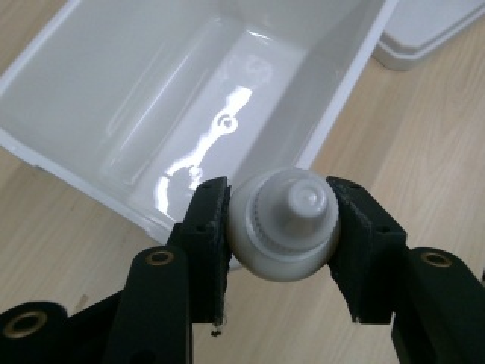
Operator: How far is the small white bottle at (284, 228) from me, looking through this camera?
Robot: I'd say 7.9 cm.
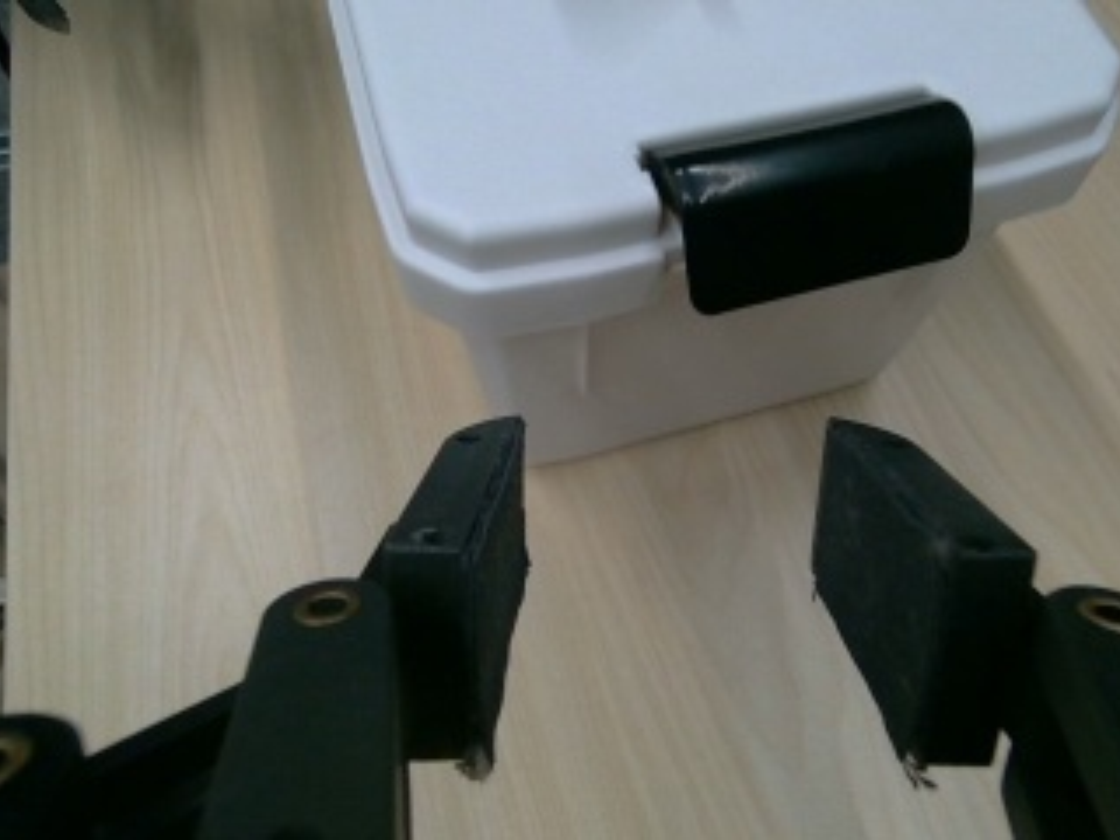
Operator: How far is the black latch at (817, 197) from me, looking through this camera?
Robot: I'd say 15.6 cm.
